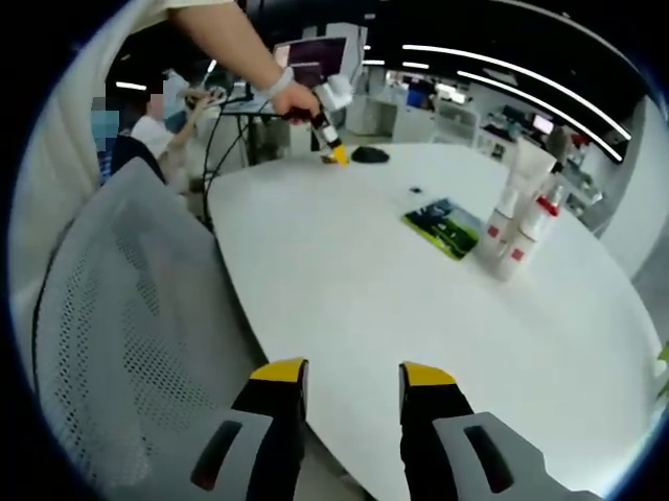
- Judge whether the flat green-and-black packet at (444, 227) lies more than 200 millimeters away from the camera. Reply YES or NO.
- YES.
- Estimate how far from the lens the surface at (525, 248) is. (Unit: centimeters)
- It's 21.7 centimeters away.
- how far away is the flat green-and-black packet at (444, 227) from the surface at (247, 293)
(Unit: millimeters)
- 301 millimeters
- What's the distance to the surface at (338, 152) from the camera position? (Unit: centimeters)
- Somewhere near 44.6 centimeters.
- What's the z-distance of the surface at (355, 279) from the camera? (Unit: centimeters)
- I'd estimate 24.9 centimeters.
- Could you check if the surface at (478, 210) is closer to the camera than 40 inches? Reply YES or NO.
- YES.
